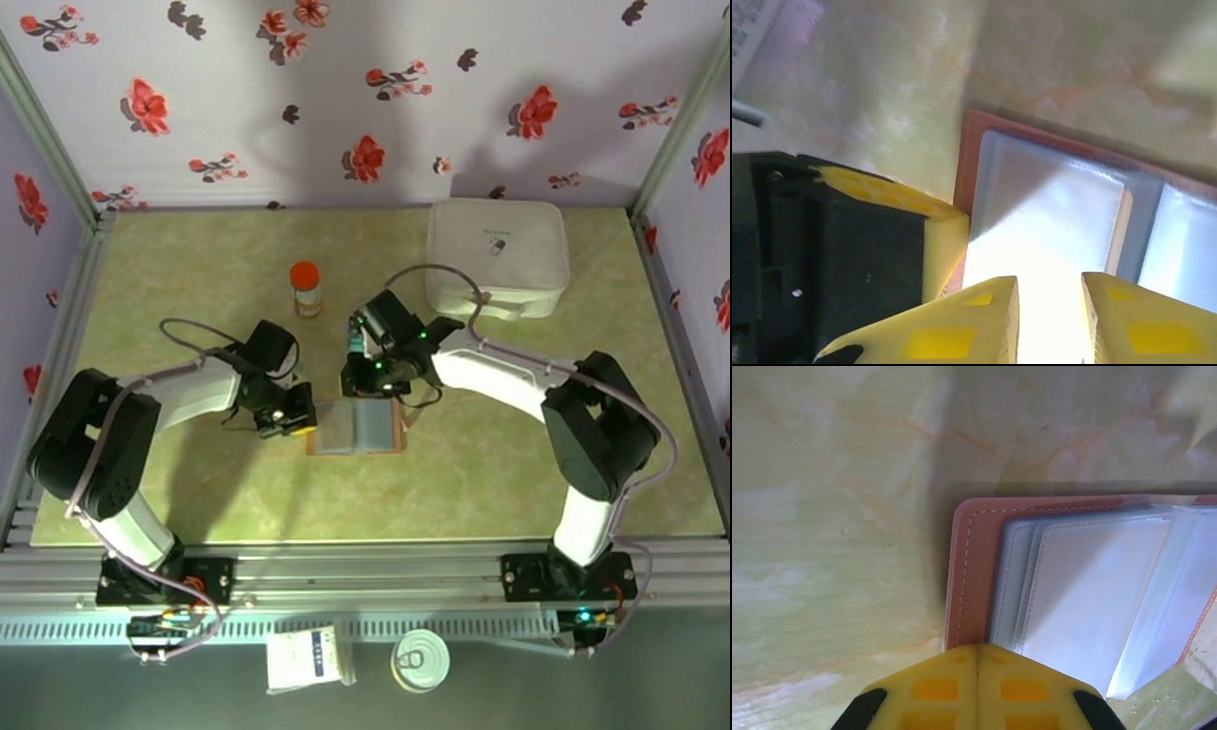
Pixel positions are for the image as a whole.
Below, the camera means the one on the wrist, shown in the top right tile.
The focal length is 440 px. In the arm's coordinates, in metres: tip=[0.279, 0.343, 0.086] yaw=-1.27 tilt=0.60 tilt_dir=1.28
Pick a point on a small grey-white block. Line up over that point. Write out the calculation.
Small grey-white block: pixel (747, 22)
Spot straight below the gripper: (1136, 216)
Error right in the picture ≈ -0.077 m
Error up in the picture ≈ 0.062 m
Picture right, in the arm's axes = (cos(yaw), sin(yaw)) = (cos(-1.27), sin(-1.27)) = (0.296, -0.955)
Picture up, in the arm's axes = (-sin(yaw), cos(yaw)) = (0.955, 0.296)
Move = error right × picture right + error up × picture up = -0.077 × (0.296, -0.955) + 0.062 × (0.955, 0.296) = (0.036, 0.092) m
Goal = tip + move = (0.279, 0.343) + (0.036, 0.092) = (0.315, 0.435) m
Length of the move = √(0.036² + 0.092²) = 0.099 m
Lined up before moving (within 0.02 m)? 0.099 ≥ 0.02, so no
